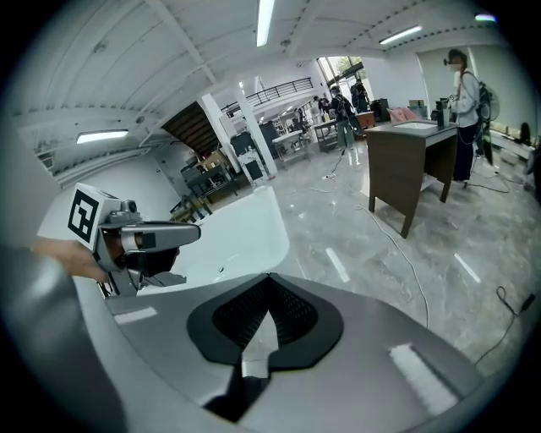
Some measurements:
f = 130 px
If you measured straight from point [234, 255] to point [210, 274] with a ruler, what would you get? [m] Round it. It comes to 0.3 m.
If you measured straight from point [379, 156] to point [171, 143] with a ruler, what would you get? [m] Round it. It comes to 5.9 m.
If you measured straight from point [171, 134] to point [225, 194] with a ruler, what would you get? [m] Round it. It comes to 3.1 m.
How much distance separates the camera from point [210, 274]? [m] Round it. It's roughly 1.1 m from the lens.
